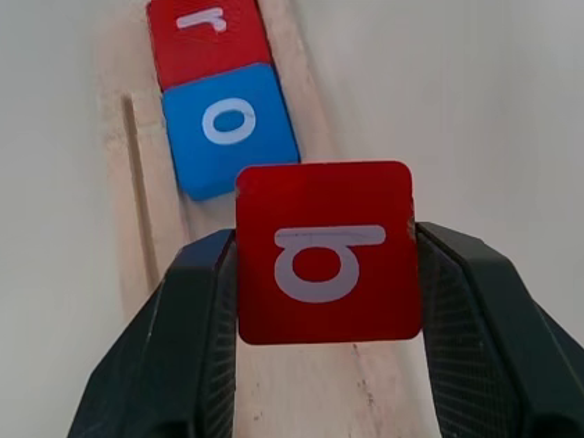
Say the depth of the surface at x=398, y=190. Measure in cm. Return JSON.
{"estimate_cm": 9.9}

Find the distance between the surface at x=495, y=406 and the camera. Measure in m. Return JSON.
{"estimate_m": 0.063}

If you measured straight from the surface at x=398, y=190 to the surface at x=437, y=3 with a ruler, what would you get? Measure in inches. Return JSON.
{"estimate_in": 3.7}

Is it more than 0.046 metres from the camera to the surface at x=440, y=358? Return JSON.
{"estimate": true}

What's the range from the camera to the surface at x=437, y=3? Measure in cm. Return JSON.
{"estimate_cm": 16.5}

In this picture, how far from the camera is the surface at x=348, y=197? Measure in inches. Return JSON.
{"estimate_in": 3.9}

